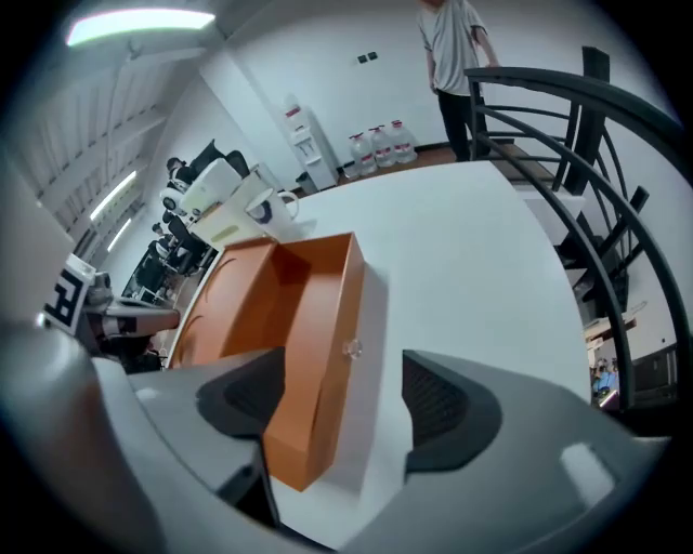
1. Depth-wise, the spot at pixel (403, 198) or the spot at pixel (370, 413): which comes first?
A. the spot at pixel (370, 413)
B. the spot at pixel (403, 198)
A
2. Depth-wise, the spot at pixel (308, 352) or the spot at pixel (399, 356): which comes first?
A. the spot at pixel (308, 352)
B. the spot at pixel (399, 356)
B
3. Depth-wise, the spot at pixel (358, 172) or the spot at pixel (421, 290): which comes first?
A. the spot at pixel (421, 290)
B. the spot at pixel (358, 172)
A
4. Does the spot at pixel (237, 237) lie beyond 0.24 m of the camera?
A. Yes
B. No
A
5. From the spot at pixel (370, 413), how far is the spot at pixel (358, 172)?
A. 1.216 m
B. 2.488 m
B
